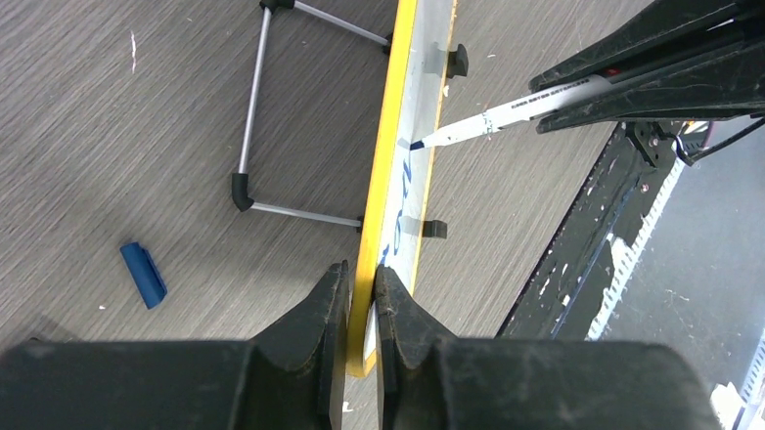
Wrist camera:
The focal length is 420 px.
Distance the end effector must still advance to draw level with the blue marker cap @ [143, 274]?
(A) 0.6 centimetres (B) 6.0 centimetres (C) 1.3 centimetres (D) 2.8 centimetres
(B)
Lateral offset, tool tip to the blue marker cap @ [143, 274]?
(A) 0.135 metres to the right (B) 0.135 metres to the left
(B)
